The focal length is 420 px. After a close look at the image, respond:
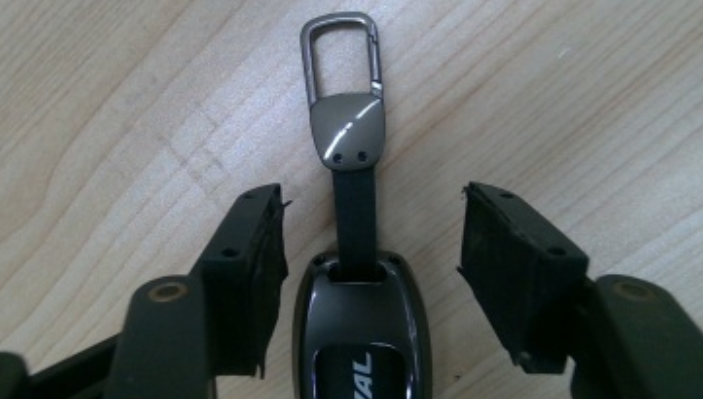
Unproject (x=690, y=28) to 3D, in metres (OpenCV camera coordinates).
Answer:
(0.088, -0.045, 0.113)

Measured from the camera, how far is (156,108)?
0.12m

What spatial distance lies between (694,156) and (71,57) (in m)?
0.18

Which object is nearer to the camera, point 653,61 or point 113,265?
point 653,61

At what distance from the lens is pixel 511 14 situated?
0.376 feet

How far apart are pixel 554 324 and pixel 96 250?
13.6 centimetres

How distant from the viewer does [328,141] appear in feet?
0.38

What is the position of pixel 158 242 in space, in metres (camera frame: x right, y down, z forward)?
(-0.063, 0.014, 0.135)

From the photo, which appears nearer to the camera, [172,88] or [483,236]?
[483,236]

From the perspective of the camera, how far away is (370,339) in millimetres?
113

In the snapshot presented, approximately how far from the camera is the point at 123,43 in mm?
121

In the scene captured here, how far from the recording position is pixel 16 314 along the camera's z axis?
0.14 m

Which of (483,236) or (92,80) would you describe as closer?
(483,236)

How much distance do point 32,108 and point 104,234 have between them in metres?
0.05

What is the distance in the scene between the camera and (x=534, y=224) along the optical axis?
7.9 cm

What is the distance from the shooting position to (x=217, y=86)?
0.404ft

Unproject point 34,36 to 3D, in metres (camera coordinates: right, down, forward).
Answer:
(-0.097, -0.050, 0.122)

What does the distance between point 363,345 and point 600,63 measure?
0.10 metres

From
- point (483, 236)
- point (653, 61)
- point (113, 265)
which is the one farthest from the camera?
point (113, 265)

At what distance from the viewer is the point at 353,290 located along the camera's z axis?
0.10 metres

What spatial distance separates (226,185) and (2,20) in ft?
0.28

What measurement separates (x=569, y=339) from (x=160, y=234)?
0.12m

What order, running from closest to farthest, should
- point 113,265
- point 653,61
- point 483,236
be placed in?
point 483,236 → point 653,61 → point 113,265
